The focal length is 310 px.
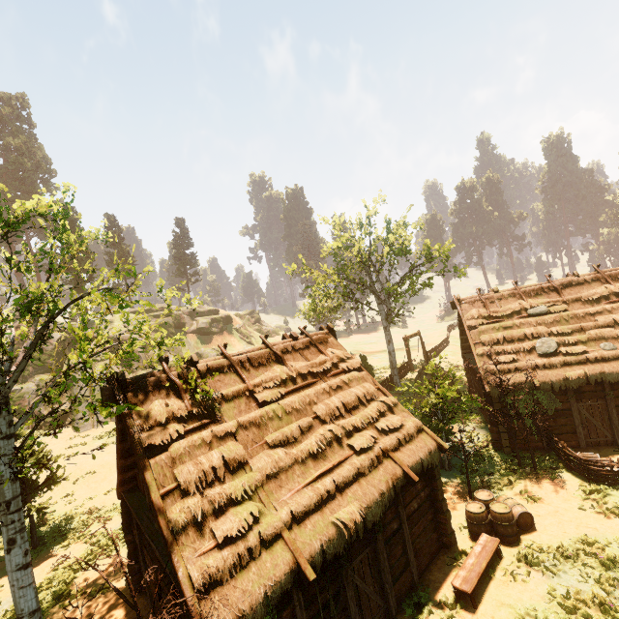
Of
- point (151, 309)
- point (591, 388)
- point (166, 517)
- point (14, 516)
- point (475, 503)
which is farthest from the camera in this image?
point (151, 309)

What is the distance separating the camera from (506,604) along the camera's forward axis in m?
8.10

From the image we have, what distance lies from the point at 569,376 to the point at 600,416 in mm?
2415

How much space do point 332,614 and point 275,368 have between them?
21.3ft

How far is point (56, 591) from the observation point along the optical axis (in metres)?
12.0

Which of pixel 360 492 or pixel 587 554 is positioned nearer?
pixel 360 492

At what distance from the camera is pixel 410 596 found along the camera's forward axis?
29.5ft

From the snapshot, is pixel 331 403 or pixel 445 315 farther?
pixel 445 315

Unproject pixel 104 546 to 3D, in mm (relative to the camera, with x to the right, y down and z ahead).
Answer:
(-9413, 10926, 14242)

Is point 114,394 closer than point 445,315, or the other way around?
point 114,394

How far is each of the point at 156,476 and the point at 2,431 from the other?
575cm

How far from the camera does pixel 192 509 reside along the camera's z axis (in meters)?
6.63

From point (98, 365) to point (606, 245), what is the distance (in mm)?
103713

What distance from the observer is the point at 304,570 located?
6379 millimetres

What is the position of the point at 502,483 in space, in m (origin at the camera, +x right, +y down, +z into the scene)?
(8.24, 7.41, 13.21)

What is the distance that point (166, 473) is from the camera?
723cm

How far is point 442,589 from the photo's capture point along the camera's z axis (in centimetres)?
902

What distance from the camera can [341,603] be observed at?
752 cm

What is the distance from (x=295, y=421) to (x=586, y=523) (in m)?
10.4

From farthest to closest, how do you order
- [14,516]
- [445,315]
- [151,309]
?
1. [445,315]
2. [151,309]
3. [14,516]

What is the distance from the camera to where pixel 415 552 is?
9.56m

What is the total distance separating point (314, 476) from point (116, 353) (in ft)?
19.8

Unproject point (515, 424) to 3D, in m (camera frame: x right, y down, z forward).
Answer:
(10.25, 5.72, 15.44)
